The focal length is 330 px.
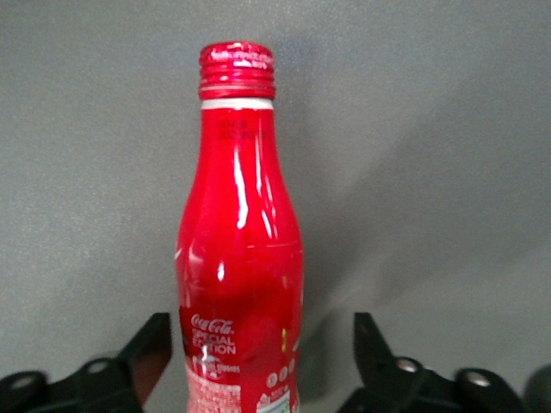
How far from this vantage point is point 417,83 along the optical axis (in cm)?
14.7

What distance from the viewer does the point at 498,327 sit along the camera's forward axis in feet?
0.56

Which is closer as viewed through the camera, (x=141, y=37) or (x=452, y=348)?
(x=141, y=37)

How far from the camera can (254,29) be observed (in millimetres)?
141

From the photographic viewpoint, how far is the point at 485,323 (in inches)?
6.72

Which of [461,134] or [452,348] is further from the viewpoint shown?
[452,348]

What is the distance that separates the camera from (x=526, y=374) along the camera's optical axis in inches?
7.00

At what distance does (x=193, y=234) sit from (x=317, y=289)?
0.08m

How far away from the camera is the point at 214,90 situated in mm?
108

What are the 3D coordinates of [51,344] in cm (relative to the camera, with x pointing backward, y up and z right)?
(-16.4, -6.9, -11.4)

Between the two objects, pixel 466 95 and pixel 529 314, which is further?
pixel 529 314

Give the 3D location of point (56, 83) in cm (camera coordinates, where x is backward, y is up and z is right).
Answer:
(-14.1, 5.3, -9.6)

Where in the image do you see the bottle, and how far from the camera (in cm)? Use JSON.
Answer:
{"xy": [242, 258], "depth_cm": 10.6}

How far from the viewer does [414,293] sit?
16.6cm

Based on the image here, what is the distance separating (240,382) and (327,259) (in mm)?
70

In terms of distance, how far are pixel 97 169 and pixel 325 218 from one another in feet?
0.35

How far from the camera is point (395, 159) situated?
153mm

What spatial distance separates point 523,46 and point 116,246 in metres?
0.21
